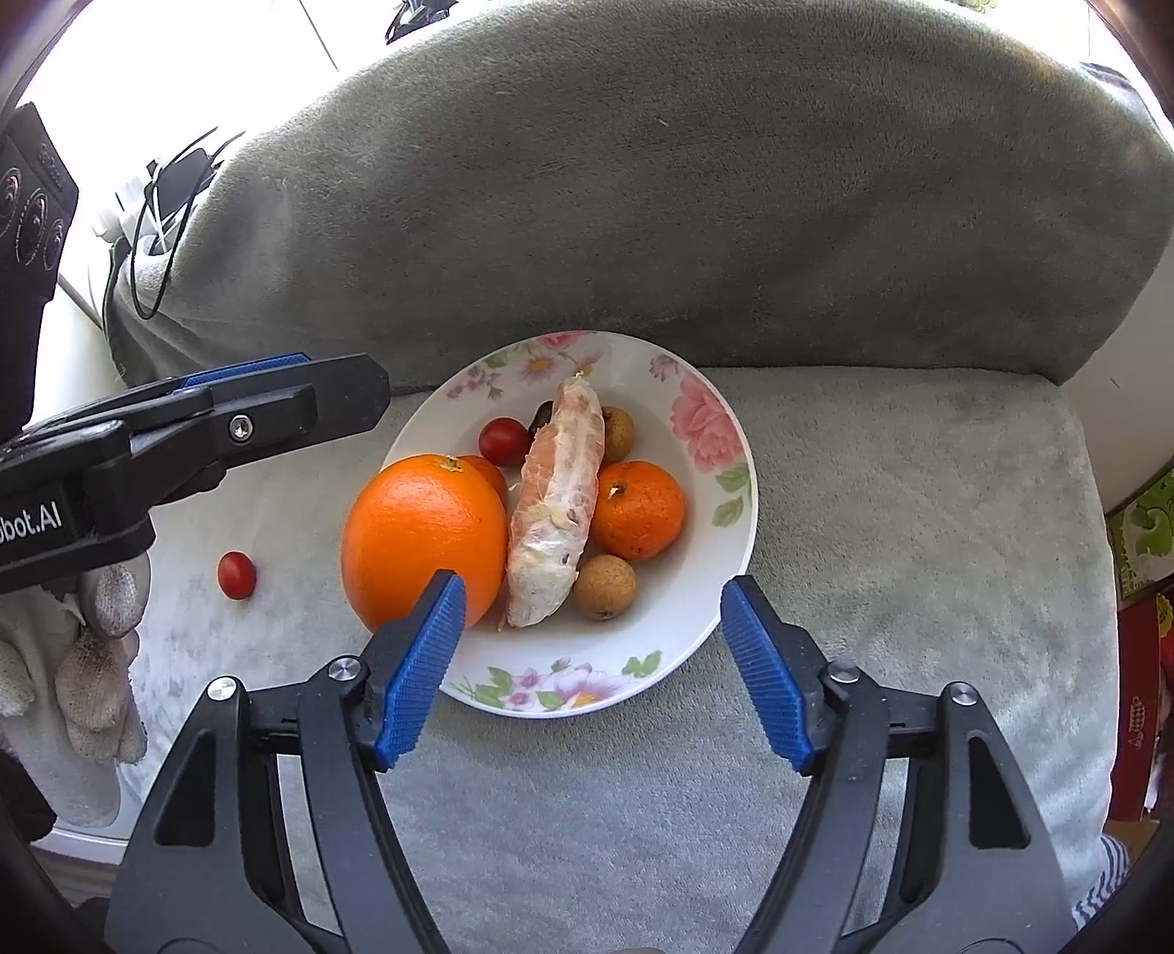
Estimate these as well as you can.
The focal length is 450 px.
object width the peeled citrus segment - 28 millimeters
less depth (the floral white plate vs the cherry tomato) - The floral white plate
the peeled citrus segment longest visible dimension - 106 millimeters
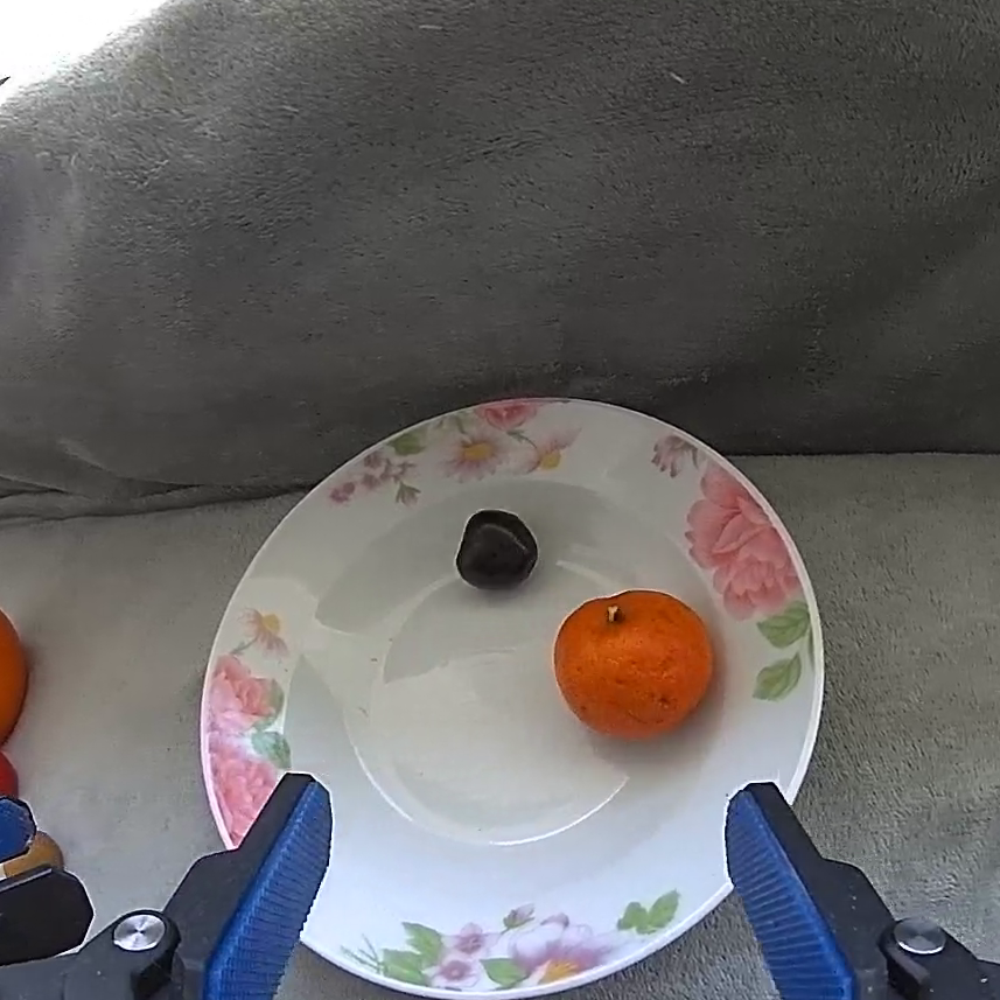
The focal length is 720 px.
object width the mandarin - 41 millimeters
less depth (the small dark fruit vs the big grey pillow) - The big grey pillow
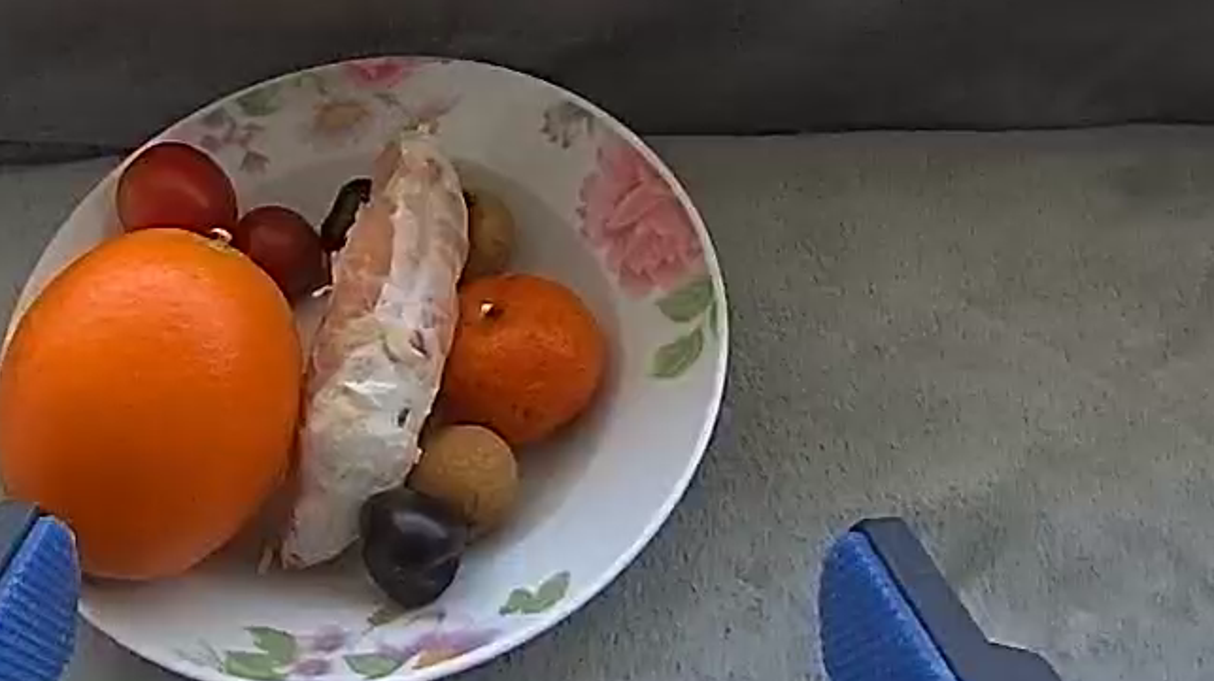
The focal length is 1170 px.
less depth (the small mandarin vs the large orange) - The large orange
